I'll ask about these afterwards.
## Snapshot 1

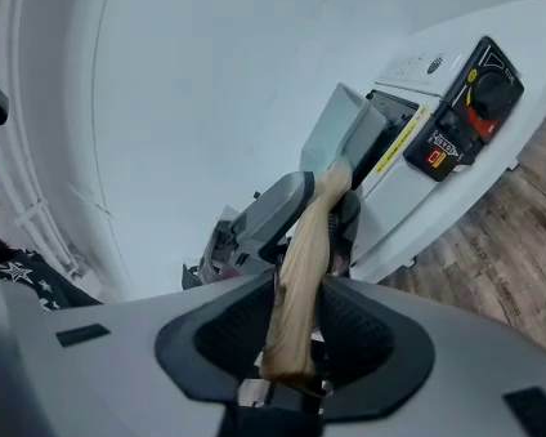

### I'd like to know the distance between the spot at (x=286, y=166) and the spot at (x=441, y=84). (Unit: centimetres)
My estimate is 74.4 cm.

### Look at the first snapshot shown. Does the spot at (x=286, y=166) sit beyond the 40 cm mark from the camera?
Yes

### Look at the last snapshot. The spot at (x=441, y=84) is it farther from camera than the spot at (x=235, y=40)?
No

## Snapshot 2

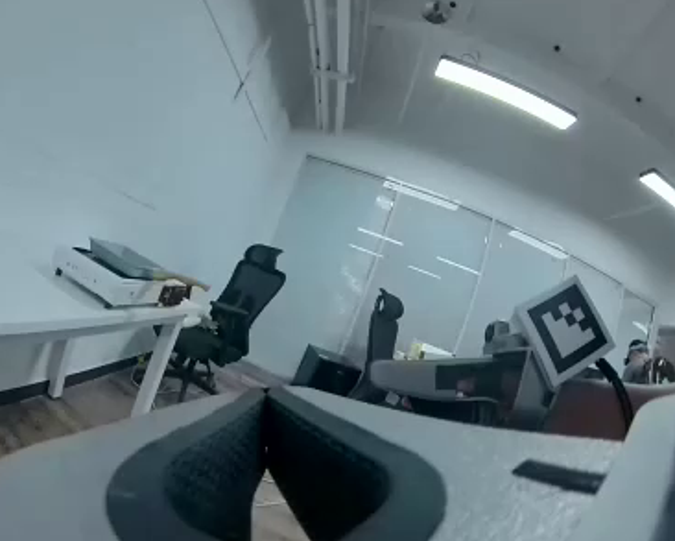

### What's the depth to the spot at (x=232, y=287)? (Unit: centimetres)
Roughly 194.6 cm from the viewpoint.

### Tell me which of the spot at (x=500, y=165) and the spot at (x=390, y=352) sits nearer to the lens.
The spot at (x=390, y=352) sits closer.

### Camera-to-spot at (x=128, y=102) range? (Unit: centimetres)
About 83.0 cm.

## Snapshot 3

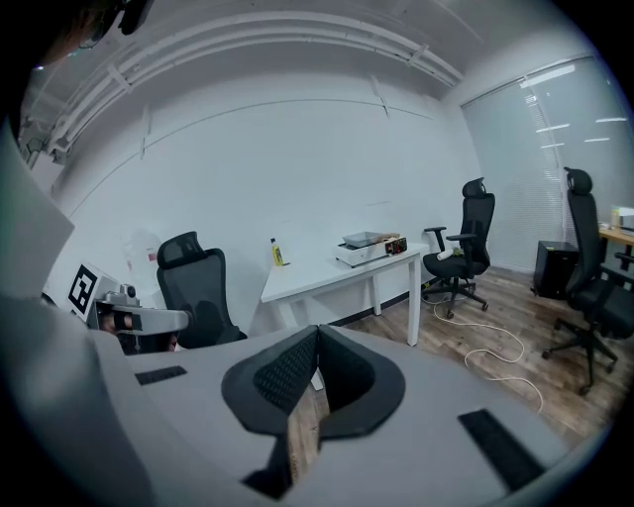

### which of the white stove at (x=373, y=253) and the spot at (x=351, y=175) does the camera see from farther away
The spot at (x=351, y=175), it's more distant.

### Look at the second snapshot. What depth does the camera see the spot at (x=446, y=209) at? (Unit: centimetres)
The depth is 316.0 cm.

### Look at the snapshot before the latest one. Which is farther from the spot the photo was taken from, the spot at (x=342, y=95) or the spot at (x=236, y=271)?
The spot at (x=342, y=95) lies farther out.

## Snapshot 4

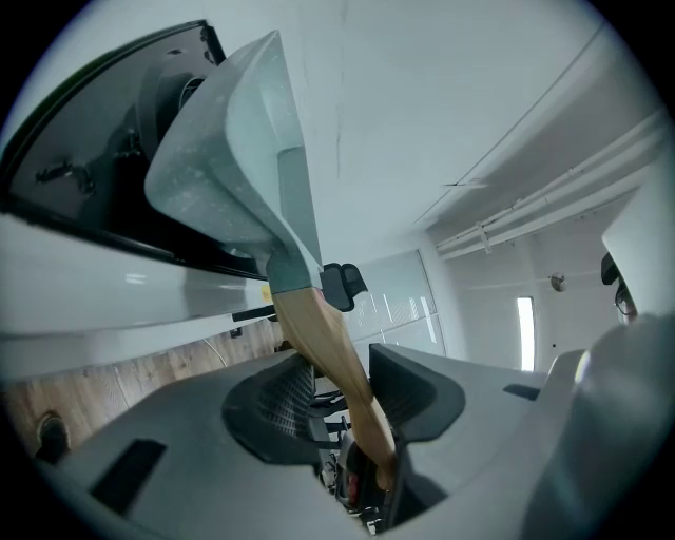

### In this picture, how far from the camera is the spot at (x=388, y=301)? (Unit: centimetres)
240.9 cm, roughly.

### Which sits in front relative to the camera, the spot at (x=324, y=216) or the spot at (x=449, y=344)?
Pretty sure it's the spot at (x=324, y=216).

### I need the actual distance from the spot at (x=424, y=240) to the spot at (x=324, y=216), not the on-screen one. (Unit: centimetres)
Around 211.8 cm.

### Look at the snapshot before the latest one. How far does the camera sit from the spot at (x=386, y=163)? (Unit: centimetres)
Approximately 127.1 cm.

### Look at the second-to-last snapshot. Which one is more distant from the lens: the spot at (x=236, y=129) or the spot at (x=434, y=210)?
Looks like the spot at (x=434, y=210).

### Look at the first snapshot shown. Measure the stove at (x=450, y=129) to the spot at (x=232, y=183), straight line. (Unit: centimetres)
They're about 93.7 cm apart.

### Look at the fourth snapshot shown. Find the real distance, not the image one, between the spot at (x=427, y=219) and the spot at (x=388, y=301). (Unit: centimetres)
I get 135.1 cm.

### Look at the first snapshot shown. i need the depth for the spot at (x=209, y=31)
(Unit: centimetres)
Its depth is about 52.9 cm.

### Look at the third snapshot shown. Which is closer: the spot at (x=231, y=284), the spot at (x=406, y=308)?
Should be the spot at (x=231, y=284).

